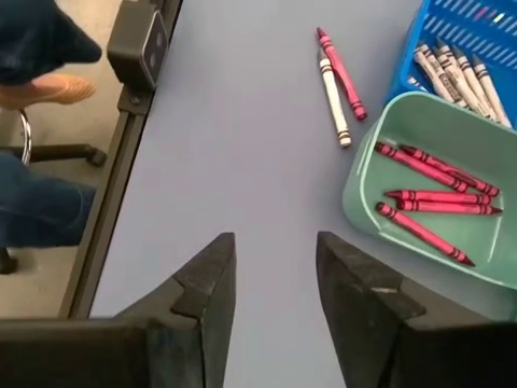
### Q: lateral offset of the teal tray at (504, 239) from the end effector's fingertips.
0.198m to the right

### Does reaching the blue tray at (486, 56) mean moving the hand left or right?
right

### how far is the teal tray at (504, 239) in front of gripper along the direction its pointing
0.156m

